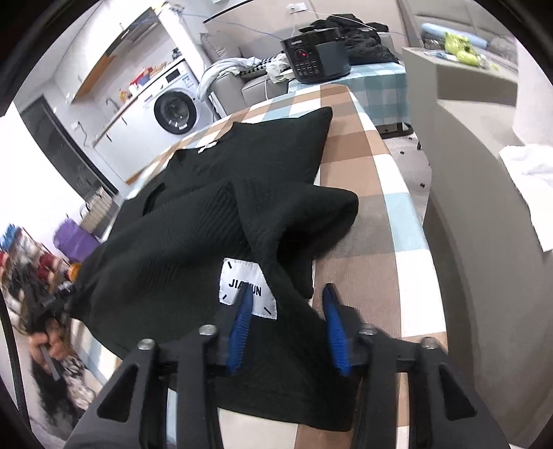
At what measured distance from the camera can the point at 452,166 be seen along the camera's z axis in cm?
17.8

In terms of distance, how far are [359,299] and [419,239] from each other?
6.6cm

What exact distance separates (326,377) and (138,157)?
3.047 m

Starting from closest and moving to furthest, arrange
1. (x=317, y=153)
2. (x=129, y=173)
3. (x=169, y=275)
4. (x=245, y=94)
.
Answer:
(x=169, y=275) → (x=317, y=153) → (x=245, y=94) → (x=129, y=173)

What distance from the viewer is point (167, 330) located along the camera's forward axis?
0.162m

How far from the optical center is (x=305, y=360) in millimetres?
121

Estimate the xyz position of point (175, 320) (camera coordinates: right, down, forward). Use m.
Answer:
(-0.100, 0.077, 0.164)

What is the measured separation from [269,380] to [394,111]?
3.490 feet

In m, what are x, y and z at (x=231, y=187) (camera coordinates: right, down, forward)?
(-0.048, -0.045, 0.184)

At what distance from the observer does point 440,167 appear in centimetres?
21.1

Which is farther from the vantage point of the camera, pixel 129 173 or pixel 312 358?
pixel 129 173

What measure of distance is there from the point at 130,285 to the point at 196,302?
0.104 metres

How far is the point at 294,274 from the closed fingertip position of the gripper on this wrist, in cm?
2.6

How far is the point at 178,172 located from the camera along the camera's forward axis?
1.173ft

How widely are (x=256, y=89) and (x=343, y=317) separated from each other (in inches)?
65.68

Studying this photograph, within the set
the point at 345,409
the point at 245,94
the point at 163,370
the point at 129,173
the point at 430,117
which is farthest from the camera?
the point at 129,173

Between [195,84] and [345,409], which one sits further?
[195,84]

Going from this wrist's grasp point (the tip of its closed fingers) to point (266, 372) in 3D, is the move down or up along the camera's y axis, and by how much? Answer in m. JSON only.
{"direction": "down", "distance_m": 0.056}

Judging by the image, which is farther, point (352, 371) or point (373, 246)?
point (373, 246)

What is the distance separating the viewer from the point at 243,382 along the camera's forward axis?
0.120 metres

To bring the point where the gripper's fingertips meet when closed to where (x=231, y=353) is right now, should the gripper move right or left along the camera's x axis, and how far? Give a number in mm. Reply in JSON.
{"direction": "left", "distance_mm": 21}

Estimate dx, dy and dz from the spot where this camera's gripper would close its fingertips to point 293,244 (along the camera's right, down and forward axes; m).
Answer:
(0.006, -0.031, 0.031)

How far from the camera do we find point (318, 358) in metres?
0.118

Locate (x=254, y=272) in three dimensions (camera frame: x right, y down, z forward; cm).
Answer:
(-2.4, 2.8, 16.2)

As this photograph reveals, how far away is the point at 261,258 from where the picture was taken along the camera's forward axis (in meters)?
0.134

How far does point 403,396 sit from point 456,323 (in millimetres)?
203
